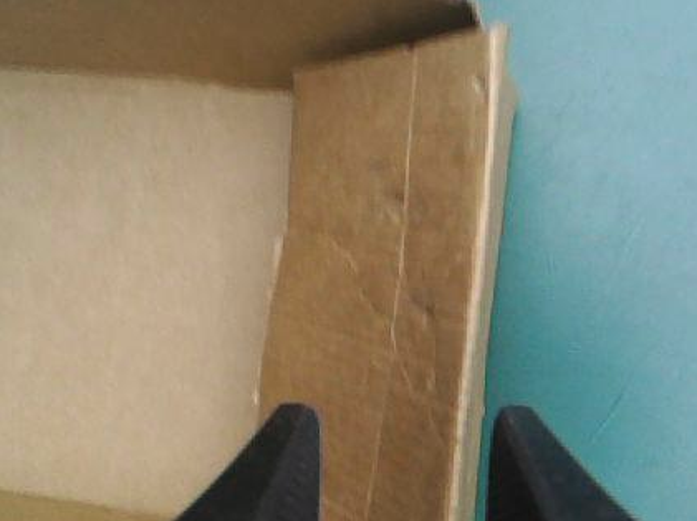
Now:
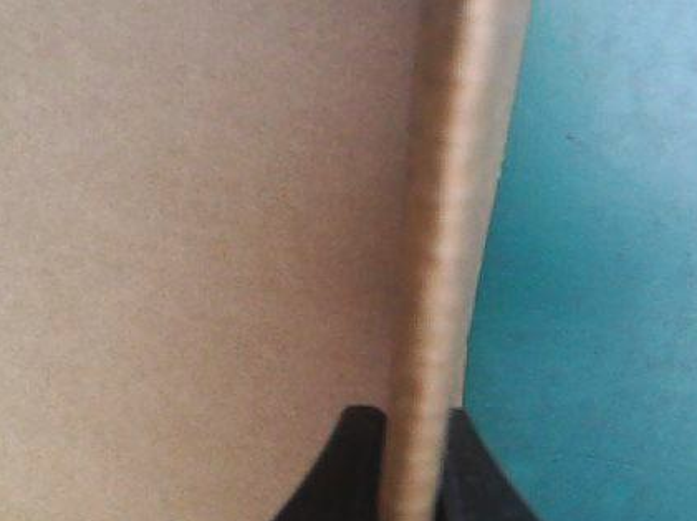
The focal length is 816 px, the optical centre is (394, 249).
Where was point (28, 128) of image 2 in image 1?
[70, 112]
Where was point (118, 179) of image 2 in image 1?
[107, 145]
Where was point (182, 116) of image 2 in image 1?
[148, 119]
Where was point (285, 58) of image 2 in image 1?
[204, 98]
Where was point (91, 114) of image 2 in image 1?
[103, 111]
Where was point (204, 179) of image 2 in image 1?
[150, 152]
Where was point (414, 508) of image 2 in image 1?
moved
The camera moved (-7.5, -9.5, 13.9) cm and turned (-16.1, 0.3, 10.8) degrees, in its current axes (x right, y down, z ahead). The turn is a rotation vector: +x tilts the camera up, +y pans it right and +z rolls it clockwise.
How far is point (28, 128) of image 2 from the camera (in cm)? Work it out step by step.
In image 1: (70, 112)
Lens distortion: small
With the camera's turn undone = (70, 112) rotated by (16.1, -0.3, -10.8) degrees = (-6, -69)
Parallax in y = -69 - 128 = -197 px
Pixels from centre = -69 - 249 = -318 px
Depth = (focal length * move down - pixels from centre * move ahead) / parallax = (816 * (-9.5) - (-318) * 13.9) / (-197) = (-7752 - (-4420.2)) / (-197) = -3331.8 / (-197) = 16.9 cm
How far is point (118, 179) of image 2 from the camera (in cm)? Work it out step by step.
In image 1: (107, 145)
Lens distortion: small
With the camera's turn undone = (107, 145) rotated by (16.1, -0.3, -10.8) degrees = (44, -40)
Parallax in y = -40 - 179 = -219 px
Pixels from centre = -40 - 249 = -289 px
Depth = (focal length * move down - pixels from centre * move ahead) / parallax = (816 * (-9.5) - (-289) * 13.9) / (-219) = (-7752 - (-4017.1)) / (-219) = -3734.9 / (-219) = 17.1 cm
